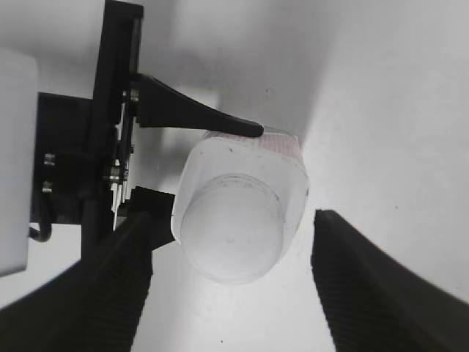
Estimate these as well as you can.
> I'm curious how wide the cap at column 231, row 236 is. [cm] A rough figure will do. Tell me briefly.
4 centimetres wide.
